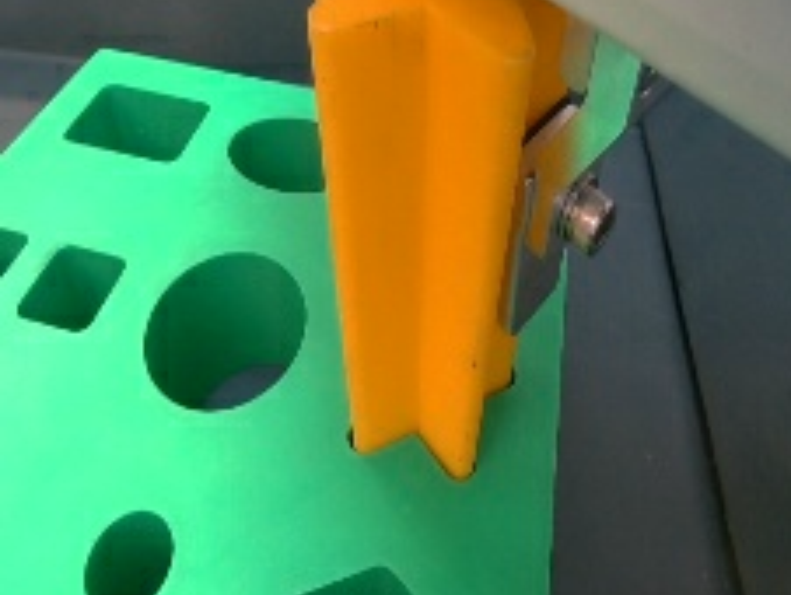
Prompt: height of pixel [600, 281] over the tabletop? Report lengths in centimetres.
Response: Its height is 0.0 centimeters.

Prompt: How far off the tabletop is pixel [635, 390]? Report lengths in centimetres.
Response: It's 0.0 centimeters up.

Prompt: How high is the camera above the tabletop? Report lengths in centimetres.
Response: The camera is at 18.9 centimeters.

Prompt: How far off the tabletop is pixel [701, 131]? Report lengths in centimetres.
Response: Its height is 2.8 centimeters.

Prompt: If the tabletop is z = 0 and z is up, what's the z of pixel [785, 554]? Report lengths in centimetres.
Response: Its height is 2.1 centimeters.

